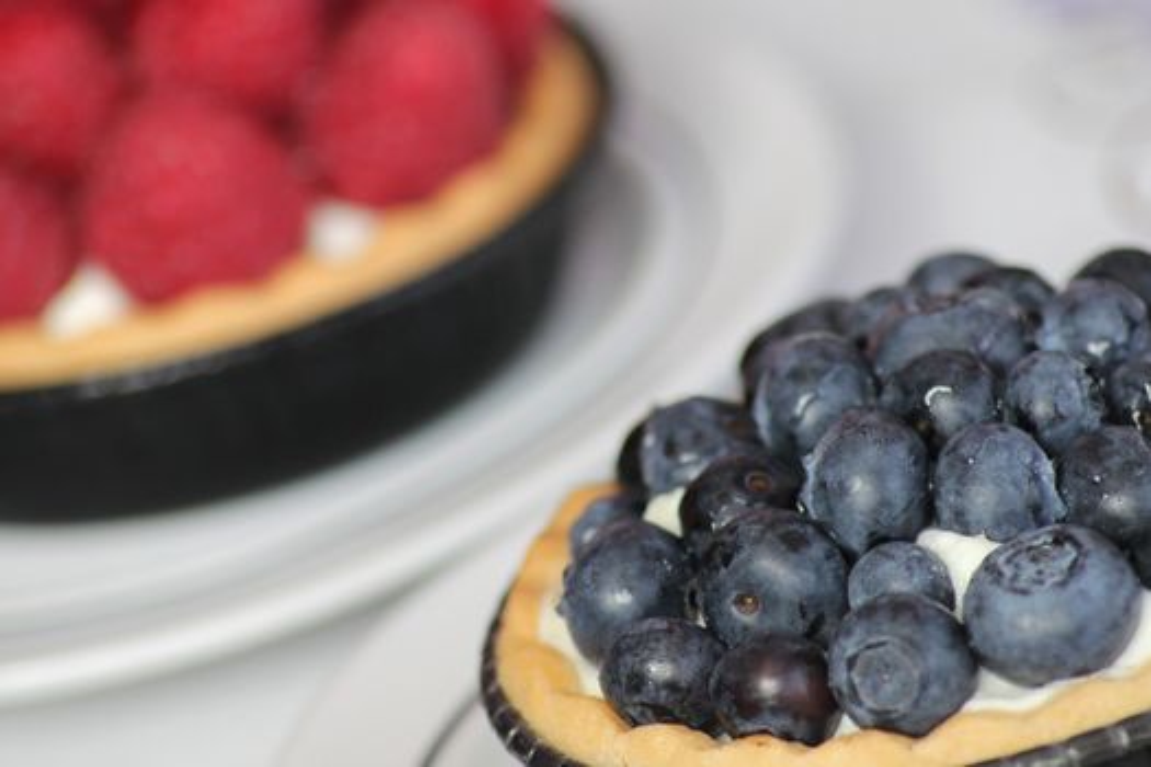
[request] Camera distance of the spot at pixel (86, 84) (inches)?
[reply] 13.1
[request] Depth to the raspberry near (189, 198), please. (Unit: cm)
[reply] 32.3
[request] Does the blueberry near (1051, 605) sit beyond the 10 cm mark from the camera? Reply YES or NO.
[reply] YES
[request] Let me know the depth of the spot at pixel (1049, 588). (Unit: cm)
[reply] 23.6
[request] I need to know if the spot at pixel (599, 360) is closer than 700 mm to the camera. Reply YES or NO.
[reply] YES
